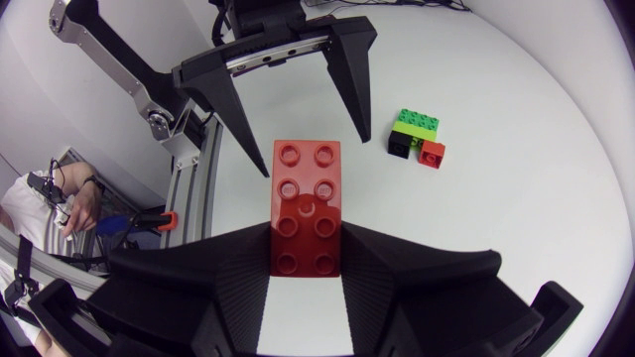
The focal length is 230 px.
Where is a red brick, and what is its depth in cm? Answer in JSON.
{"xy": [309, 193], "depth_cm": 9.8}
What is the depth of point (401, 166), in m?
0.298
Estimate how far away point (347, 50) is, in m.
0.136
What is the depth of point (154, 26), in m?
1.319
